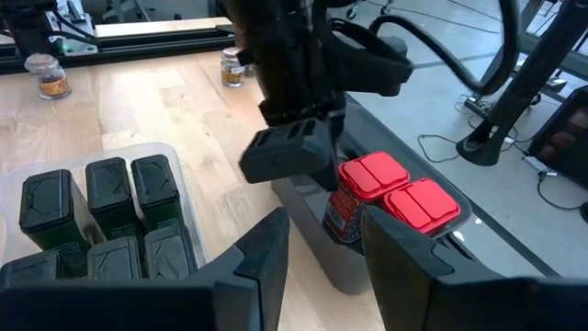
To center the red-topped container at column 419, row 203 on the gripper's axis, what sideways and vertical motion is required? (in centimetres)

right: 10.4 cm / down: 7.2 cm

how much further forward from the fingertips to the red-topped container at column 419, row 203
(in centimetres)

14.7 cm

